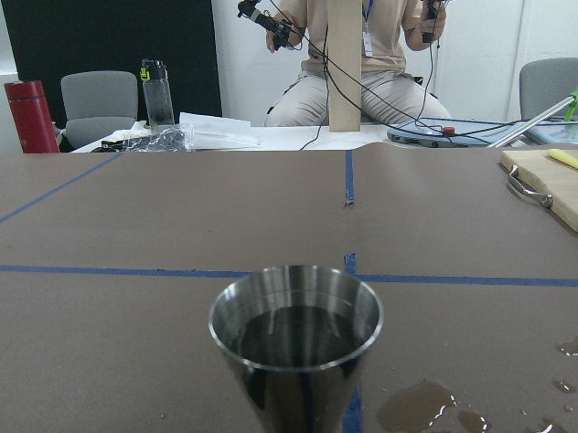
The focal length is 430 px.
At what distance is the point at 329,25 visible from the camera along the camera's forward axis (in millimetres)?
1187

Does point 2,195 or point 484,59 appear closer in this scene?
point 2,195

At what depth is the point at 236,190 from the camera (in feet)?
1.82

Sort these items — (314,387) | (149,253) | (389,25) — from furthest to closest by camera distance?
(389,25)
(149,253)
(314,387)

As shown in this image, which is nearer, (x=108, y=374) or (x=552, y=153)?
(x=108, y=374)

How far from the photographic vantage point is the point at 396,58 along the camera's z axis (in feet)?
5.35

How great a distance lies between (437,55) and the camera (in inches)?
94.63

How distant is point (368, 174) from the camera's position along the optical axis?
1.929ft

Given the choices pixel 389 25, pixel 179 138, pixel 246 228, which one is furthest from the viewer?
pixel 389 25

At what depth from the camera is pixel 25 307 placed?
0.33m

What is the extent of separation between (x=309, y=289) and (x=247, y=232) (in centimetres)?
30.4

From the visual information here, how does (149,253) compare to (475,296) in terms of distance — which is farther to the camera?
(149,253)

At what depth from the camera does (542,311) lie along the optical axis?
0.971 ft

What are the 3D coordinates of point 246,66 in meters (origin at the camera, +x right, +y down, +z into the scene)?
(-0.251, -0.888, 2.514)

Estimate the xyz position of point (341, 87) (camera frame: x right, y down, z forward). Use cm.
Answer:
(15.4, -37.9, 124.6)

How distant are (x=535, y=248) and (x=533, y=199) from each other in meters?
0.12

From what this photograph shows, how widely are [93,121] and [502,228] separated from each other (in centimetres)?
241.3

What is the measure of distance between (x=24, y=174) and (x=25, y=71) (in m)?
2.29

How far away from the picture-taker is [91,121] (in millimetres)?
2378

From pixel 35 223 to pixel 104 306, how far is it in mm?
224

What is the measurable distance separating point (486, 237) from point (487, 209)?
0.07 metres

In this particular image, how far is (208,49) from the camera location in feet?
7.81

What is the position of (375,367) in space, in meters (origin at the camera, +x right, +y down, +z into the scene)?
(0.052, 0.091, 0.256)
